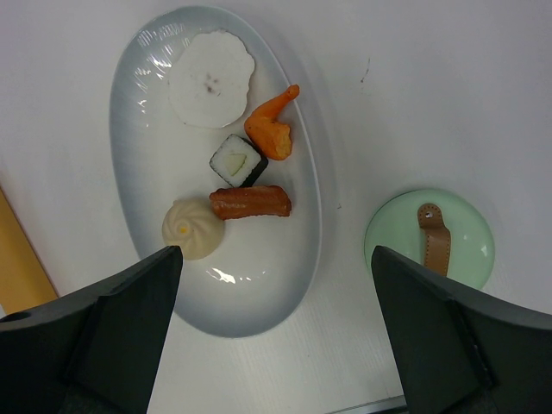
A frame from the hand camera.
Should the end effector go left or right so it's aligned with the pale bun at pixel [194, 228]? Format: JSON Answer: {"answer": "left"}
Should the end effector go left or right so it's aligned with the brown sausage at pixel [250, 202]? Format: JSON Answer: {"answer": "left"}
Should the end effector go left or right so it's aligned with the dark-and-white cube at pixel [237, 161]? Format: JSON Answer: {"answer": "left"}
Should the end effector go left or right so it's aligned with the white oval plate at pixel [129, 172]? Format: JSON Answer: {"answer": "left"}
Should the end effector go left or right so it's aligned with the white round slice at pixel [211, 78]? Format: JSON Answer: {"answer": "left"}
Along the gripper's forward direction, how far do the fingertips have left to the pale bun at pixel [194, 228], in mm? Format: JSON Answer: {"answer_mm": 107}
